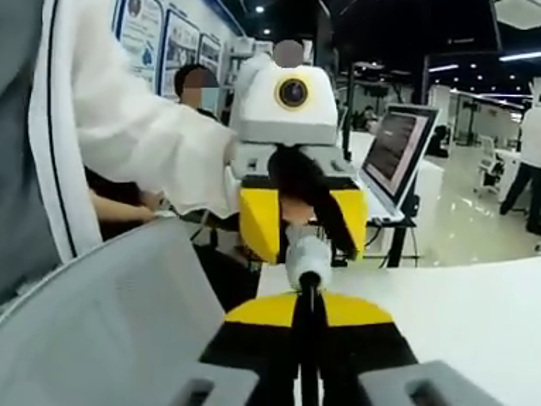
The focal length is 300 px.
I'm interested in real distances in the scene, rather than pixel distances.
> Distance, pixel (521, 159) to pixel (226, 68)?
Roughly 4243 millimetres
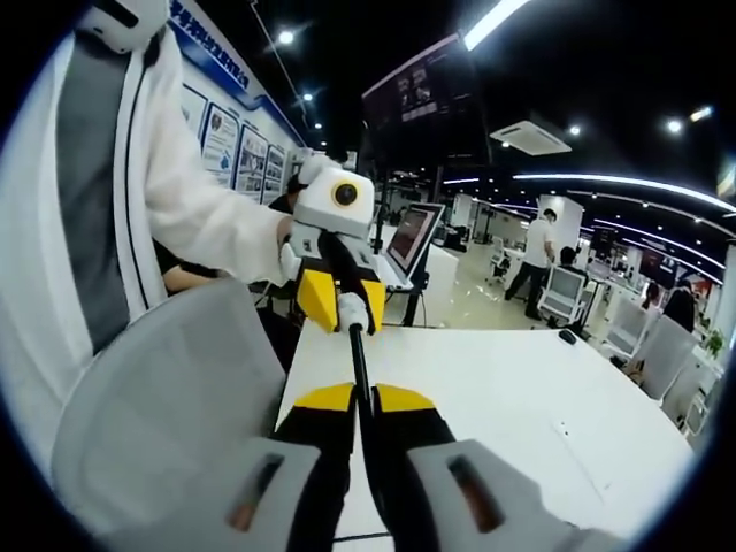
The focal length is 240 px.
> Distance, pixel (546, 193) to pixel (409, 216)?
Roughly 6096 millimetres
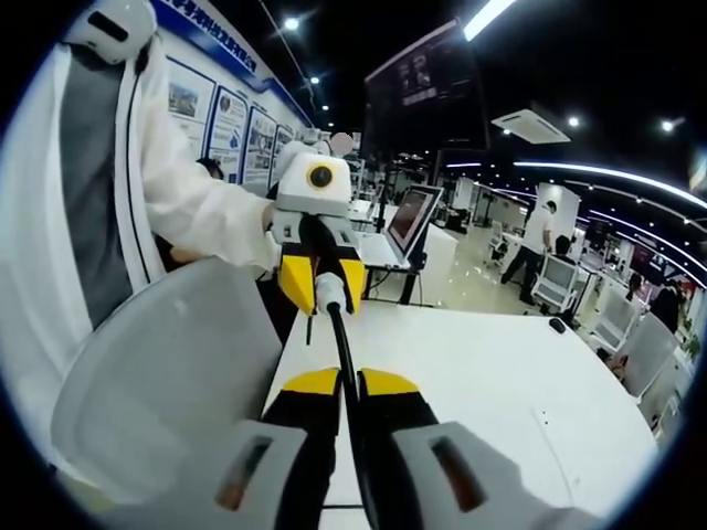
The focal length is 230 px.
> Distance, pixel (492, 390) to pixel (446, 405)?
Roughly 140 millimetres
